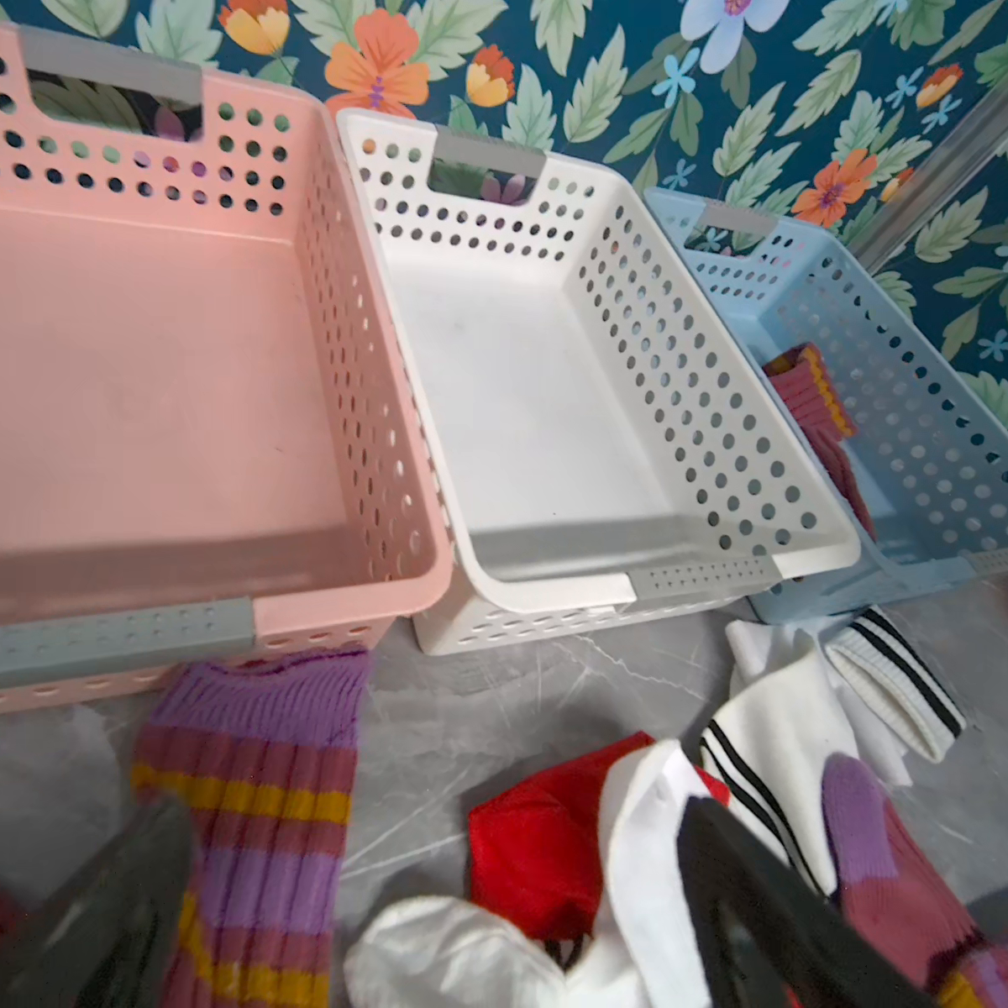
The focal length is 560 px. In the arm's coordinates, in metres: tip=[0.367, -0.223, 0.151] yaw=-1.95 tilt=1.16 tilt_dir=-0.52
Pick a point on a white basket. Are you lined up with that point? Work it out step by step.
White basket: pixel (637, 491)
Where the gripper would land if lowered vertically: (327, 903)
Gap right in the image ≈ 0.168 m
Gap up in the image ≈ 0.207 m
Image right, in the arm's axes = (cos(yaw), sin(yaw)) = (cos(-1.95), sin(-1.95)) = (-0.370, -0.929)
Image up, in the arm's axes = (-sin(yaw), cos(yaw)) = (0.929, -0.370)
Move = gap right × image right + gap up × image up = 0.168 × (-0.370, -0.929) + 0.207 × (0.929, -0.370) = (0.130, -0.233) m
New position = tip + move = (0.367, -0.223) + (0.130, -0.233) = (0.497, -0.456) m
Distance to move = √(0.130² + (-0.233)²) = 0.267 m
Lined up (within 0.02 m)? 0.267 ≥ 0.02, so no
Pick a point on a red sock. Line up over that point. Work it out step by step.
Red sock: pixel (901, 908)
Where the gripper would land if lowered vertically: (327, 903)
Gap right in the image ≈ 0.259 m
Gap up in the image ≈ 0.003 m
Image right, in the arm's axes = (cos(yaw), sin(yaw)) = (cos(-1.95), sin(-1.95)) = (-0.370, -0.929)
Image up, in the arm's axes = (-sin(yaw), cos(yaw)) = (0.929, -0.370)
Move = gap right × image right + gap up × image up = 0.259 × (-0.370, -0.929) + 0.003 × (0.929, -0.370) = (-0.093, -0.242) m
New position = tip + move = (0.367, -0.223) + (-0.093, -0.242) = (0.274, -0.465) m
Distance to move = √((-0.093)² + (-0.242)²) = 0.259 m
Lined up before moving (within 0.02 m)? 0.259 ≥ 0.02, so no
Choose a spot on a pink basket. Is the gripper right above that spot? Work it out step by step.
Pink basket: pixel (44, 435)
Where the gripper would land if lowered vertically: (327, 903)
Gap right in the image ≈ -0.146 m
Gap up in the image ≈ 0.158 m
Image right, in the arm's axes = (cos(yaw), sin(yaw)) = (cos(-1.95), sin(-1.95)) = (-0.370, -0.929)
Image up, in the arm's axes = (-sin(yaw), cos(yaw)) = (0.929, -0.370)
Move = gap right × image right + gap up × image up = -0.146 × (-0.370, -0.929) + 0.158 × (0.929, -0.370) = (0.201, 0.077) m
New position = tip + move = (0.367, -0.223) + (0.201, 0.077) = (0.568, -0.146) m
Distance to move = √(0.201² + 0.077²) = 0.215 m
Lined up (within 0.02 m)? 0.215 ≥ 0.02, so no
